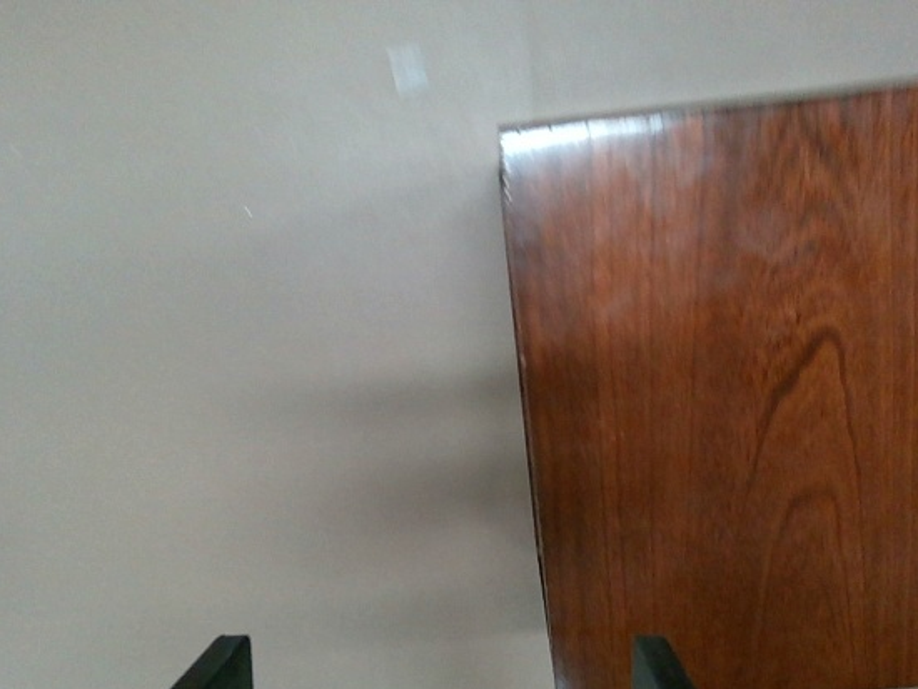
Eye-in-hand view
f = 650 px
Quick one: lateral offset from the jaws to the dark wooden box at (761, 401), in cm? 15.7 cm to the right or so.
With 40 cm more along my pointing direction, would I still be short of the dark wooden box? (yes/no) no
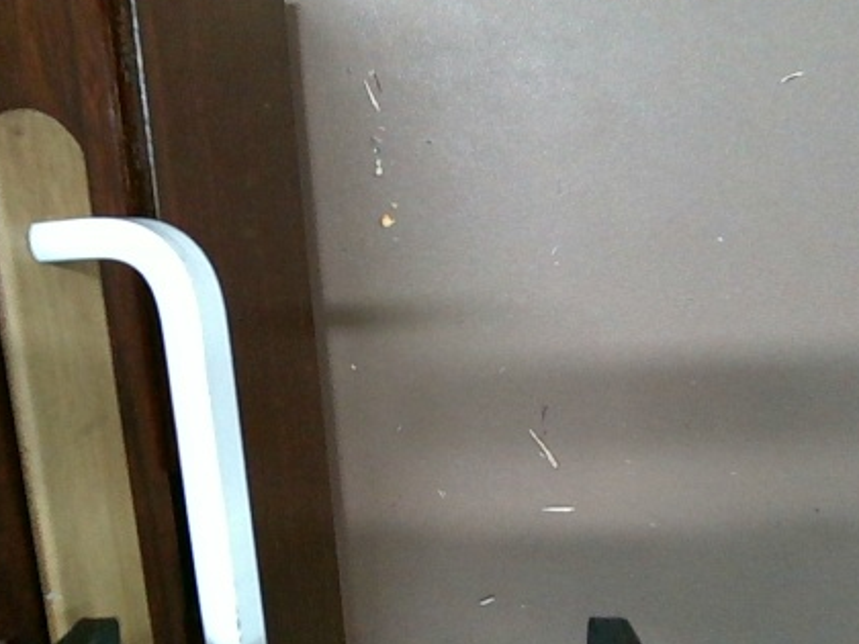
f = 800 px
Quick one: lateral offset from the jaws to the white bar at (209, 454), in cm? 2.6 cm to the left or so.
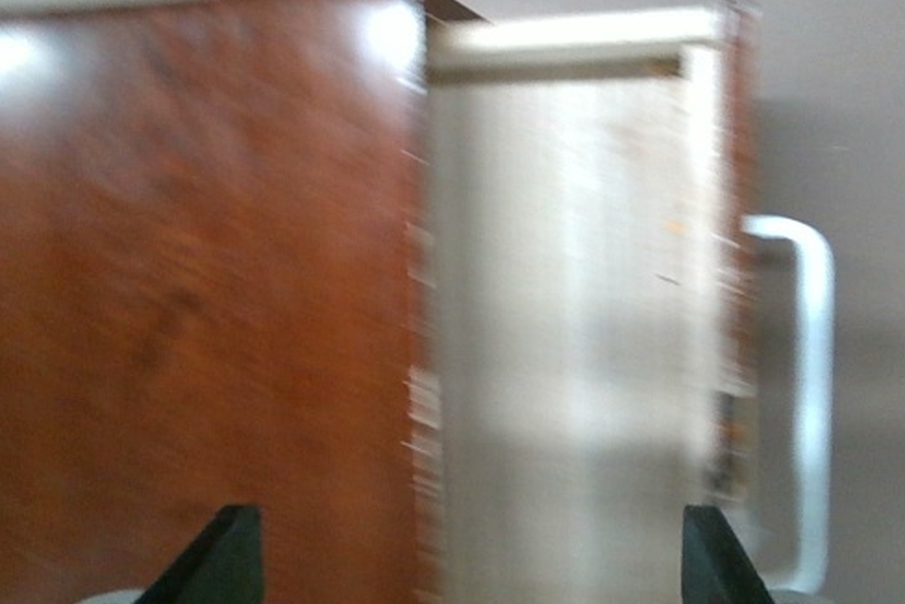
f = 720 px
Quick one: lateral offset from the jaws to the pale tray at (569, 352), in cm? 3.2 cm to the right or so.
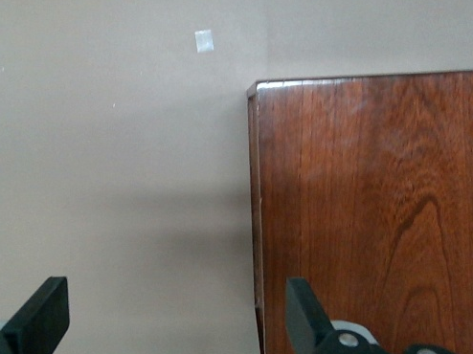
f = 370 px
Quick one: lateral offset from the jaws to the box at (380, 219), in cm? 18.0 cm to the right or so.
